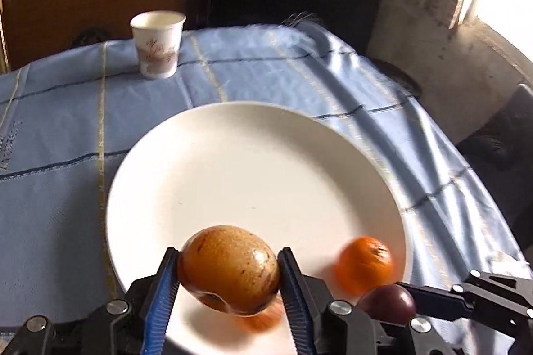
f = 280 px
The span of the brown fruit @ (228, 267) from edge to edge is 4.1 centimetres.
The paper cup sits 29.8 centimetres from the camera.
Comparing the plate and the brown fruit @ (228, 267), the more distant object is the plate.
